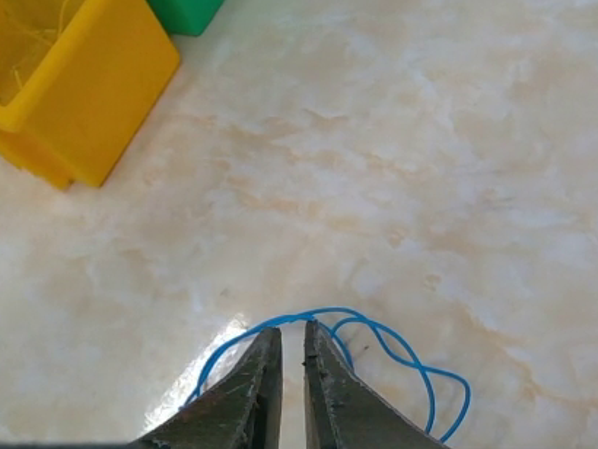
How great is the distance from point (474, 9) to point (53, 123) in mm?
241

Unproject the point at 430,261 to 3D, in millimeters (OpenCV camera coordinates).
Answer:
(63, 18, 270)

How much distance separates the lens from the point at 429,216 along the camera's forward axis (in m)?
0.281

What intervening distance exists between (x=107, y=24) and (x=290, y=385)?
0.209 m

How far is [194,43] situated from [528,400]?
294mm

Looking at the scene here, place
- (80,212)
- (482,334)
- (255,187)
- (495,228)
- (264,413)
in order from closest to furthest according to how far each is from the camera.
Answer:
(264,413) < (482,334) < (495,228) < (255,187) < (80,212)

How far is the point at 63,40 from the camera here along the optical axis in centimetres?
28.8

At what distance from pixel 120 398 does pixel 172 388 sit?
0.092ft

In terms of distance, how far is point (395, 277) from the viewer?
271mm

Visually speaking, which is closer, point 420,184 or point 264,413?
point 264,413

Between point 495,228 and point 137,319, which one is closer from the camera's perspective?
point 495,228

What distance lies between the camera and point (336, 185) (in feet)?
0.994

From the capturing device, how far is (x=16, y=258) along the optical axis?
33.6cm

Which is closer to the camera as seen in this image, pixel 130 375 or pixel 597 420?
pixel 597 420

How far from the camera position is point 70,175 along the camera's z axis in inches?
13.19

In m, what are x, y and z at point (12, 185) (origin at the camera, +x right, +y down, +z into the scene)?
(-0.181, -0.024, 0.365)

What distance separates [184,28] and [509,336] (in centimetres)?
27.4

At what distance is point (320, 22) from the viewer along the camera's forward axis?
362 mm

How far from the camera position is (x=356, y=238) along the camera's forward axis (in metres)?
0.286

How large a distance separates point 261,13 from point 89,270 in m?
0.196

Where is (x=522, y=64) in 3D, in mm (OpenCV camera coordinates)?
(120, -85, 309)

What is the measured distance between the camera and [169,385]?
27.4cm

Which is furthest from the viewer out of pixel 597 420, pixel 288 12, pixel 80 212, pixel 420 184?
pixel 288 12
